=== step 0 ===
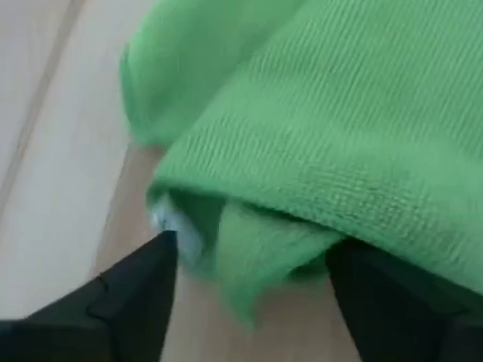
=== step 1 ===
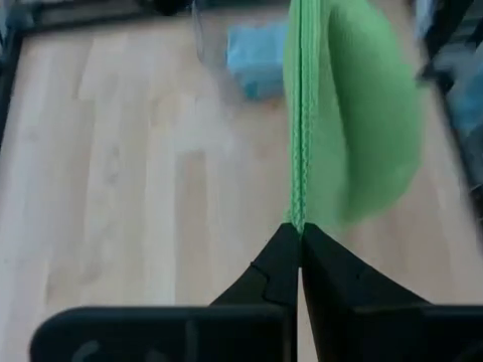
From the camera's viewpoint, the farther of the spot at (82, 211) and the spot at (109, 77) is the spot at (109, 77).
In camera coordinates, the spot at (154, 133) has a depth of 53.6 cm.
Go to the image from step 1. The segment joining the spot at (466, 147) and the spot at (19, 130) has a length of 71.4 cm.
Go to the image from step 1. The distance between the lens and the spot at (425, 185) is 44.0 cm.
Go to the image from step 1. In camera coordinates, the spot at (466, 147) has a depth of 44.9 cm.
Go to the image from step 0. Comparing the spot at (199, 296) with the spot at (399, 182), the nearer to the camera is the spot at (399, 182).
